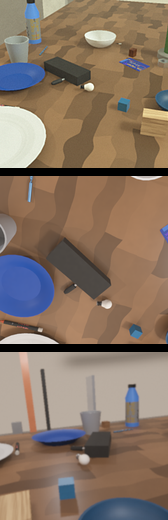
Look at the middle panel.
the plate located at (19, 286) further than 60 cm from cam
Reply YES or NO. NO
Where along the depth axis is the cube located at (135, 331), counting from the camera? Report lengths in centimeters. The camera is 45.6 cm from the cube located at (135, 331).
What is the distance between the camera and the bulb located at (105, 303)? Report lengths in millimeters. Depth: 433 mm.
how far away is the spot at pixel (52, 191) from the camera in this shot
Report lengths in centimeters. Approximately 36.1 cm.
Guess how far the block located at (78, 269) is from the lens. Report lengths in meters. That's 0.391 m.
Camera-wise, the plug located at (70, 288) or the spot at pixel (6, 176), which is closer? Looks like the spot at pixel (6, 176).
